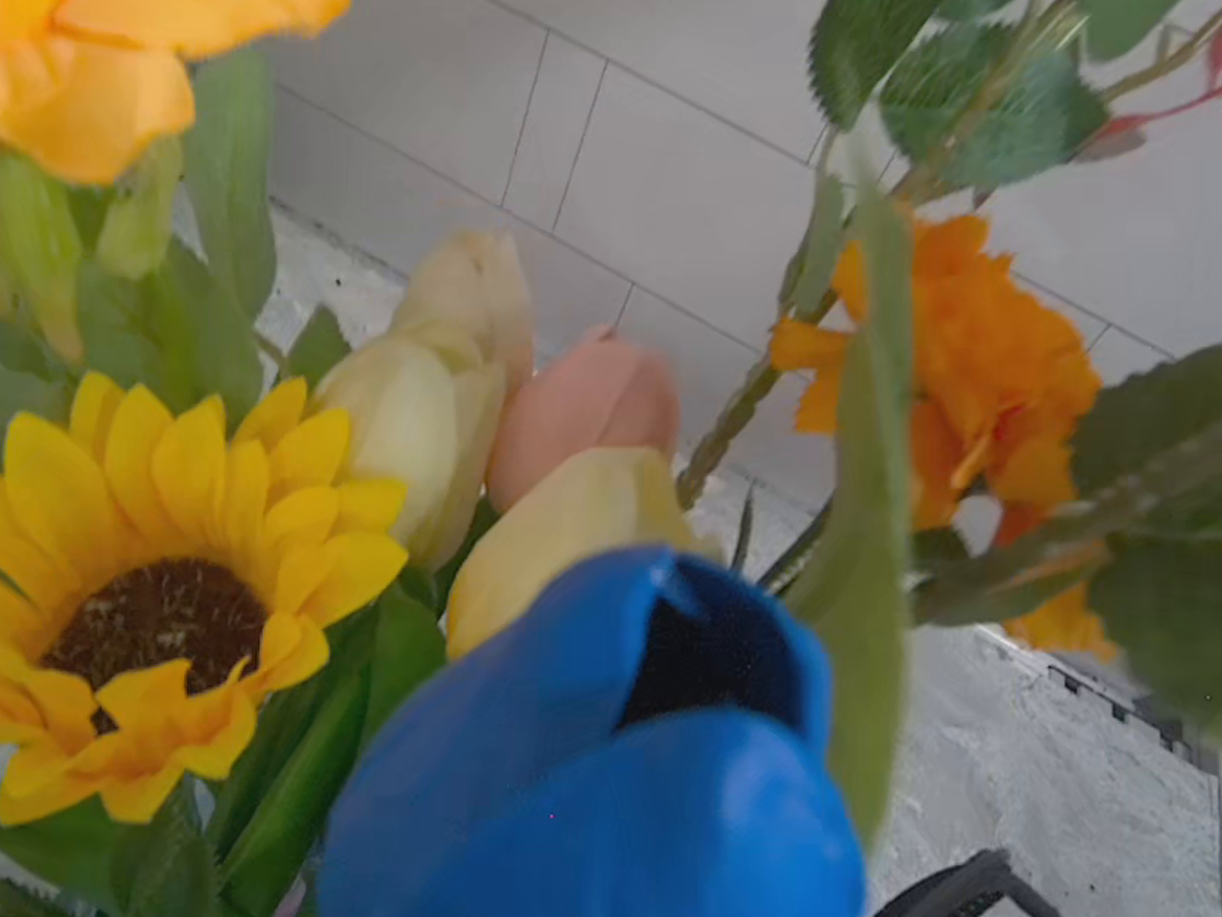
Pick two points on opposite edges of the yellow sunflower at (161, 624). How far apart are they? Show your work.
Actual size ~ 5.0 cm
Edge pixels: (3, 460), (254, 721)
Size in pixels = sqrt((254 - 3)**2 + (721 - 460)**2) = 362 px
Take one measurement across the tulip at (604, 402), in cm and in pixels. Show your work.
Actual size ~ 3.3 cm
Edge pixels: (497, 439), (673, 379)
Size in pixels = sqrt((673 - 497)**2 + (439 - 379)**2) = 186 px
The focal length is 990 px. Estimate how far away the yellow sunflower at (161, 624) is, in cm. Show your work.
Depth = focal length * actual size / size in pixels = 990 * 5.0 / 362 = 13.7 cm
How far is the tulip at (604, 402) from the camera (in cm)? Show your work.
Depth = focal length * actual size / size in pixels = 990 * 3.3 / 186 = 17.6 cm
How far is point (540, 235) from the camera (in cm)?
61.2
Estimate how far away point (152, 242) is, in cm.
13.7
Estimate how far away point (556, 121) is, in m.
0.565
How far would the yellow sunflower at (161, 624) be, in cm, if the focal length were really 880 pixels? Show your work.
Depth = focal length * actual size / size in pixels = 880 * 5.0 / 362 = 12.2 cm
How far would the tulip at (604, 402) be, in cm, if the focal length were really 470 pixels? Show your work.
Depth = focal length * actual size / size in pixels = 470 * 3.3 / 186 = 8.3 cm
